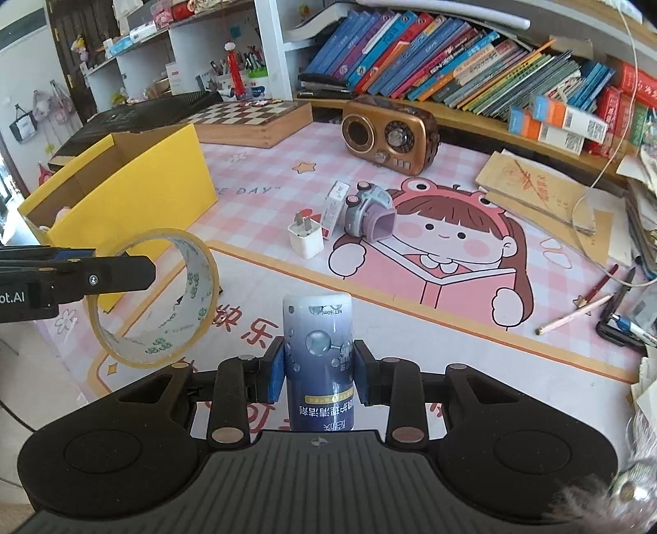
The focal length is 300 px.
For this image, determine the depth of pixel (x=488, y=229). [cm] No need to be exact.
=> 31 centimeters.
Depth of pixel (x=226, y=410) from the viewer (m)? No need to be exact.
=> 0.06 meters.
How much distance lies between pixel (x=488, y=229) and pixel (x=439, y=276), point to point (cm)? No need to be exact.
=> 10 centimeters.
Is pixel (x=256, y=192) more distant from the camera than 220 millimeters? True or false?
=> True.
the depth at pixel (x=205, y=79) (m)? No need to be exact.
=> 0.79 meters.
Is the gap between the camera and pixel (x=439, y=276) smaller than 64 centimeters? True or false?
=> True.
